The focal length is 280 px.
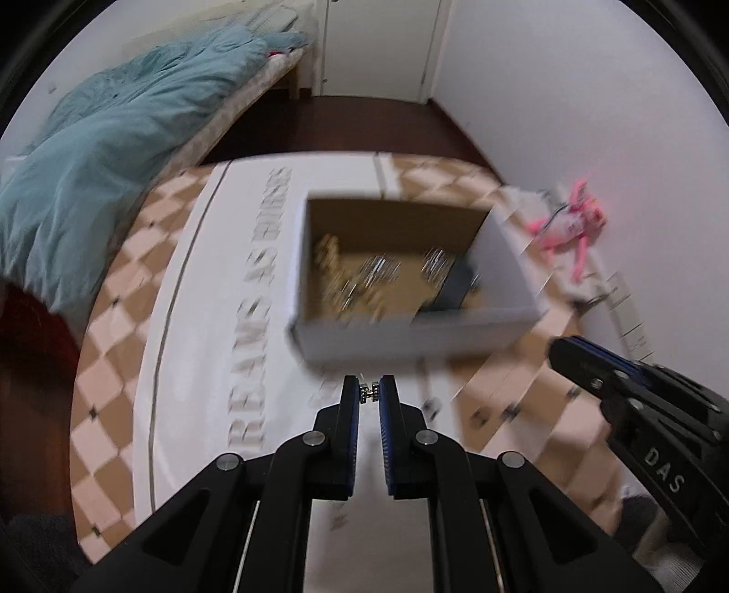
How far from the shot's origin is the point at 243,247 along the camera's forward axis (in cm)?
25.9

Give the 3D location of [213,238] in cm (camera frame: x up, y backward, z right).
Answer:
(7.7, -26.1, -16.4)

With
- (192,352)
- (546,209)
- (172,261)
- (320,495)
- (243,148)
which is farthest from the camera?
(243,148)

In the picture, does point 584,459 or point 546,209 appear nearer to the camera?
point 584,459

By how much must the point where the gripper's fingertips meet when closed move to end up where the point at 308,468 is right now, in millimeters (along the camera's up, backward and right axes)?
(-6, 67, -15)

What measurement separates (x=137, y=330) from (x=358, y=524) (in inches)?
9.82

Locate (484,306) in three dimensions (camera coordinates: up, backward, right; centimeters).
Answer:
(0.3, -25.0, 11.2)

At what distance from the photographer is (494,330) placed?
18.3cm

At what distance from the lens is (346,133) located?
1296 millimetres

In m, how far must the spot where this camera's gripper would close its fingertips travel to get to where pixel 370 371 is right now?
0.08

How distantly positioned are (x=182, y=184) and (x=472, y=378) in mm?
435

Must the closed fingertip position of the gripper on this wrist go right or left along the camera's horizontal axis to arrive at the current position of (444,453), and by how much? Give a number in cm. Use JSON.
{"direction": "right", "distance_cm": 2.1}

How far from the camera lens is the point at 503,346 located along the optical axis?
21.9 centimetres

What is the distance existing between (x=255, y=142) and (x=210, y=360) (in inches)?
55.73

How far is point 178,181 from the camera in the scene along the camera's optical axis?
315 millimetres

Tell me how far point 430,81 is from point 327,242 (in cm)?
224.5

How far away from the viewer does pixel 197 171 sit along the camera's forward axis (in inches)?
12.97

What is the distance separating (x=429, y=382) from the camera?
8.30 inches

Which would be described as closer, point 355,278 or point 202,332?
point 202,332

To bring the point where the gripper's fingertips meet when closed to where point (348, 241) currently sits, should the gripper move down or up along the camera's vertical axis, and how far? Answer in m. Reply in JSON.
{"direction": "up", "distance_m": 0.099}

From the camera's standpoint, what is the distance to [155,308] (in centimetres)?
21.1

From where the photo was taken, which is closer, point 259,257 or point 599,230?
point 259,257

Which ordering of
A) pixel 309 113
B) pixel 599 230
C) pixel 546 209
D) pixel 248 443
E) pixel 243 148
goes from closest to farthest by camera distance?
pixel 248 443, pixel 599 230, pixel 546 209, pixel 243 148, pixel 309 113

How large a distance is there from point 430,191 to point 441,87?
76.26 inches

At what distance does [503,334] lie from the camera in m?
0.19

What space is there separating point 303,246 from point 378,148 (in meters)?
1.29

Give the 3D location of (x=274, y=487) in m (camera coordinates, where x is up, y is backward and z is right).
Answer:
(-0.040, -0.052, -0.021)
